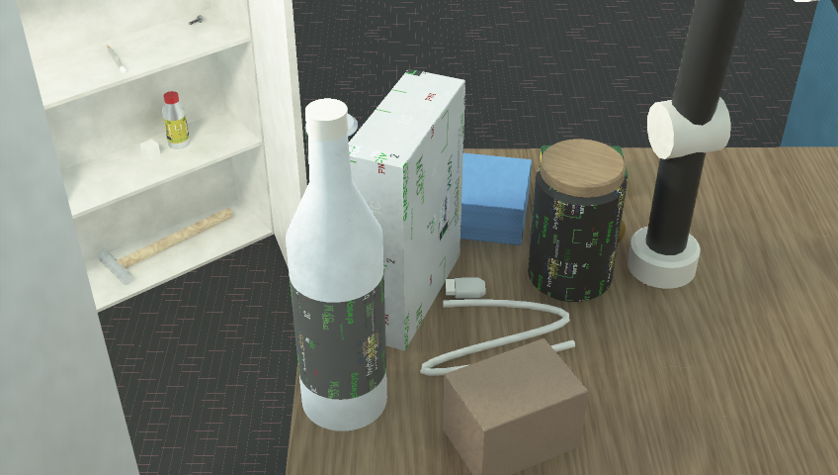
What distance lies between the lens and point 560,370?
0.86 metres

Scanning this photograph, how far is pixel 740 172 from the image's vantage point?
1206 mm

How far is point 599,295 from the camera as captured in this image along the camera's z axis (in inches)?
40.52

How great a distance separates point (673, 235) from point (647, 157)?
9.13 inches

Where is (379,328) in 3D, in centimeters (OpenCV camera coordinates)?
(-3.2, 7.4, 85.5)

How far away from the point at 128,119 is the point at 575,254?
143.1 cm

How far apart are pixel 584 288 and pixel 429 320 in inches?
6.07

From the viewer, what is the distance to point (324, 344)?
838 millimetres

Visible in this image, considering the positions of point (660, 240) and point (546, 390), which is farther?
point (660, 240)

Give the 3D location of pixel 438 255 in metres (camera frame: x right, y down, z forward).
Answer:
(0.019, 0.018, 1.008)

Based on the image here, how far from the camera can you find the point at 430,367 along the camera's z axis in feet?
3.14

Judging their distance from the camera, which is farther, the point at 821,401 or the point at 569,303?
the point at 569,303

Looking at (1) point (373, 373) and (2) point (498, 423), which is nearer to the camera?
(2) point (498, 423)

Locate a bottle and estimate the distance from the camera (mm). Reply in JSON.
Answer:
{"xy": [337, 283], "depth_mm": 796}

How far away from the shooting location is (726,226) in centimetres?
112.7

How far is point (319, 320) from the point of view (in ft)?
2.70

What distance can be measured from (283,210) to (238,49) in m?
0.34

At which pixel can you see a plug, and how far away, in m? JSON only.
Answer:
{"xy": [465, 287], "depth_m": 1.030}

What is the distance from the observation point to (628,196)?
3.836ft
